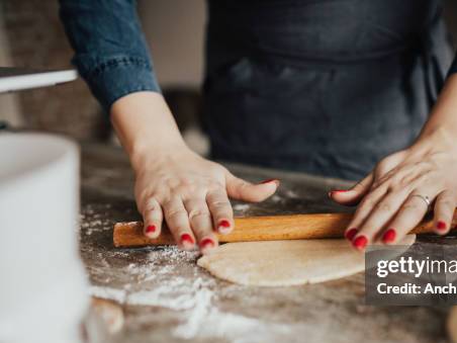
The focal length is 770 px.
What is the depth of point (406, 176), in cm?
81.0
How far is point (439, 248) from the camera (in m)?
0.79
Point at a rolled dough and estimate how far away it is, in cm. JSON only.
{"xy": [286, 261], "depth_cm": 76.2}
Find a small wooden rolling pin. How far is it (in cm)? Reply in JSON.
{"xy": [284, 228], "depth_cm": 80.7}
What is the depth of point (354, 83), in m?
1.08
